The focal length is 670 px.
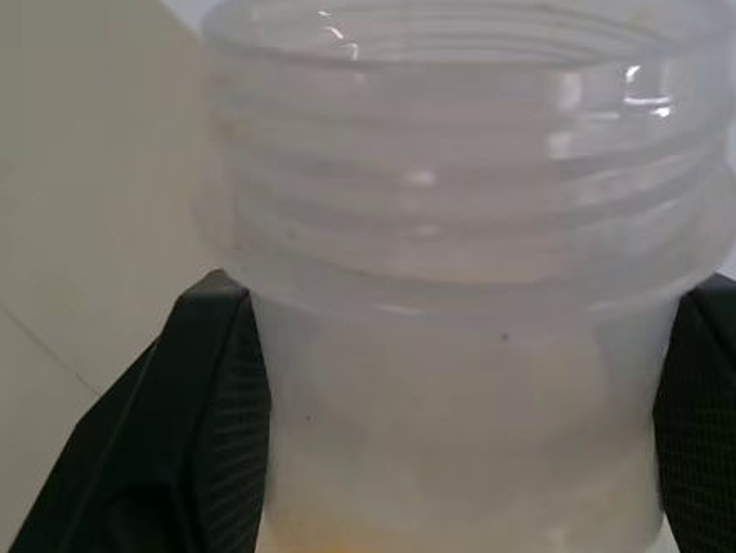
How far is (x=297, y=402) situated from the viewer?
79 mm

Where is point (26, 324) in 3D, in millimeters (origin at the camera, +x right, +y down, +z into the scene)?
(-153, 21, 310)

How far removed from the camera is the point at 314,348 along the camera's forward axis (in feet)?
0.246

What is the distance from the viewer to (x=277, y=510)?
3.30 inches

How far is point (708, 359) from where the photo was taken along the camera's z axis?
68mm

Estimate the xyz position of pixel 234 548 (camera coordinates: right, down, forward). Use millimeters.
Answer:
(-13, 27, 70)

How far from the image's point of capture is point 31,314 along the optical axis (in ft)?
1.029

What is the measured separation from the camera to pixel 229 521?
0.069 metres

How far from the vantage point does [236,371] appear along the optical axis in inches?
2.76

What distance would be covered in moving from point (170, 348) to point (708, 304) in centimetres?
5.7

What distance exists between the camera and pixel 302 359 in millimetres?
76

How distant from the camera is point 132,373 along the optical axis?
6.8 cm

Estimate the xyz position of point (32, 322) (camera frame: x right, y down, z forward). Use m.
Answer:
(-0.151, 0.020, 0.312)
